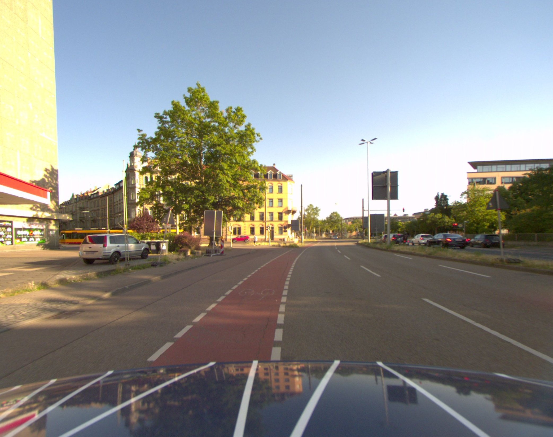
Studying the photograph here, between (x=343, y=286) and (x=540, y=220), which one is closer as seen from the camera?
(x=343, y=286)

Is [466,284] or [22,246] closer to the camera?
[466,284]

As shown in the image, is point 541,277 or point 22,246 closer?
point 541,277

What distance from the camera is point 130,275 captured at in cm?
944

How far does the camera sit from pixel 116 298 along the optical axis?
6519 millimetres

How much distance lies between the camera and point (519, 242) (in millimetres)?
30347

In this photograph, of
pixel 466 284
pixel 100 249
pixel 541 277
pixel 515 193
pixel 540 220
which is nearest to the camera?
pixel 466 284

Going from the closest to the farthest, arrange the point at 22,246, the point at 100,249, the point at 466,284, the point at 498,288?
the point at 498,288 < the point at 466,284 < the point at 100,249 < the point at 22,246

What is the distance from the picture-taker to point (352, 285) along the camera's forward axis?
773 centimetres

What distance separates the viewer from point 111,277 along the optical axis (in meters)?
8.78

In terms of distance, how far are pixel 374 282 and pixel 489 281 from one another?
138 inches

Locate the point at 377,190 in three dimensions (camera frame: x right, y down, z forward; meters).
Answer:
(9.38, -2.58, 24.35)

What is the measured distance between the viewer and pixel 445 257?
13.9 meters

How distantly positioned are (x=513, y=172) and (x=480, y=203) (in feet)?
159

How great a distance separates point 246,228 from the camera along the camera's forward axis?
5901 centimetres

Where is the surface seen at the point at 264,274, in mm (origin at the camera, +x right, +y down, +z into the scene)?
(-577, 2439, 10346)

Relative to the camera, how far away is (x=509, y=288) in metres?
7.06

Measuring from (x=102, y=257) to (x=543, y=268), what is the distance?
17551 mm

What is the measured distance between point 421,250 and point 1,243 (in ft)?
117

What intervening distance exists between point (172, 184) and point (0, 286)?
740 inches

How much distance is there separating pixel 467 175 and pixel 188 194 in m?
82.1

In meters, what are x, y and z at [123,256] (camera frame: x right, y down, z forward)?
(-8.02, 1.98, 11.78)

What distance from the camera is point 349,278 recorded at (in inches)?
353
